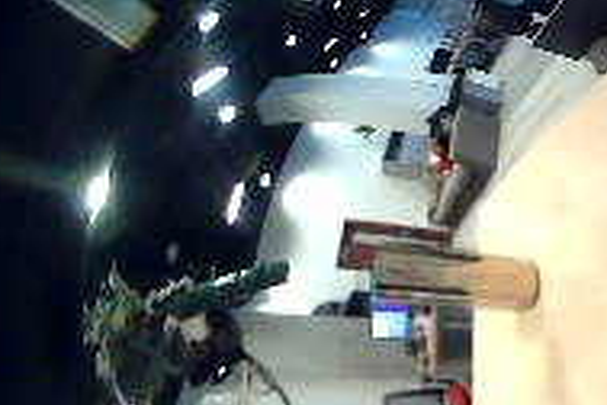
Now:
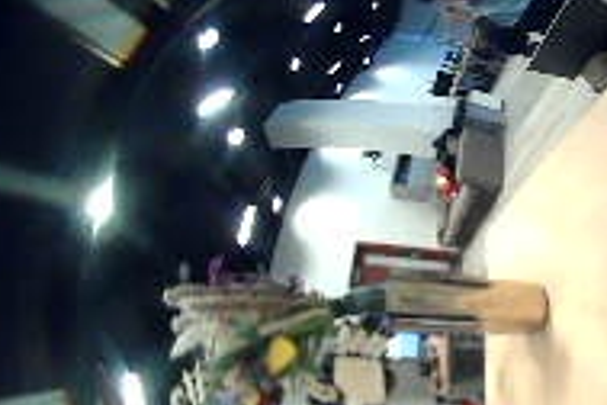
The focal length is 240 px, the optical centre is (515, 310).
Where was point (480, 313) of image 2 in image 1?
[470, 286]
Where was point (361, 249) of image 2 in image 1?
[349, 226]
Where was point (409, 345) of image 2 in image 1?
[396, 324]
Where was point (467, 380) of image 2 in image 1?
[454, 360]
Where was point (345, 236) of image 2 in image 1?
[334, 213]
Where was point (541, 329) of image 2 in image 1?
[531, 306]
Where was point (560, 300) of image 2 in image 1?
[551, 277]
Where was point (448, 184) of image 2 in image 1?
[440, 162]
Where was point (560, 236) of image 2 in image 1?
[555, 215]
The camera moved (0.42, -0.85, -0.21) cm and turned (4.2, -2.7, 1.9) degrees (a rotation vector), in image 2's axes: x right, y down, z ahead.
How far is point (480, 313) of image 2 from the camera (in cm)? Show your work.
Match in image 1: (470, 286)
Lens distortion: small
With the camera's turn undone = (470, 286) rotated by (-4.2, 2.7, -1.9) degrees = (481, 305)
Shift in y = 305 - 313 = -8 px, too small to triangulate
Depth by eye ≈ 39.9 cm
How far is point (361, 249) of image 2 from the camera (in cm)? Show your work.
Match in image 1: (349, 226)
Lens distortion: too large to triangulate
Depth by eye ≈ 352.8 cm
